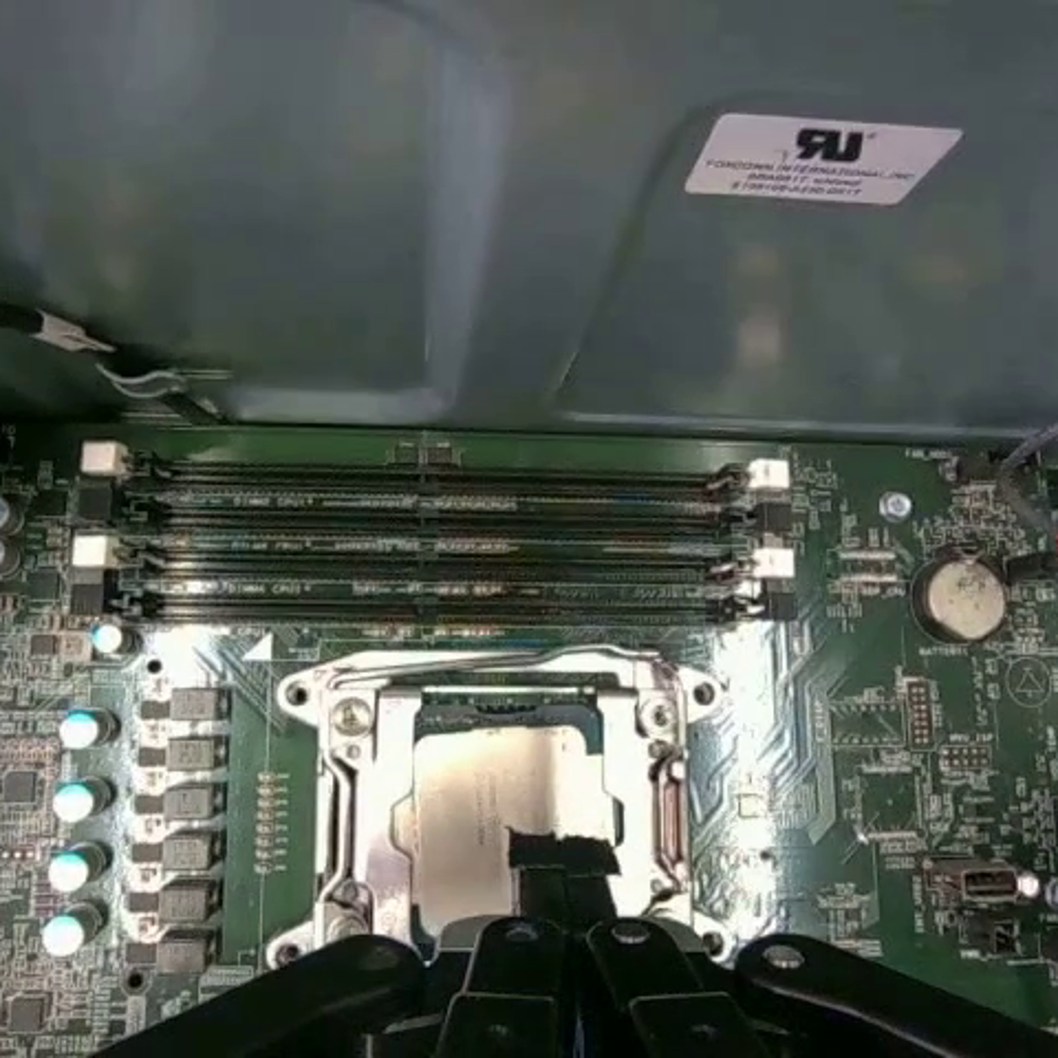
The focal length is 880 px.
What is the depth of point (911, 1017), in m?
0.10
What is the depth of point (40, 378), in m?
0.19
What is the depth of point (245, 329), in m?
0.17
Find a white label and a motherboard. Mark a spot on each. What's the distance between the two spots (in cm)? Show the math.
White label: pixel (757, 155), depth: about 11.0 cm
Motherboard: pixel (65, 799), depth: about 18.4 cm
Gap in the image plane: about 16.3 cm
Depth gap = 18.4 - 11.0 = 7.4 cm
Straight-line distance = sqrt(gap in the image plane^2 + depth gap^2) = sqrt(16.3^2 + 7.4^2) = 17.9 cm
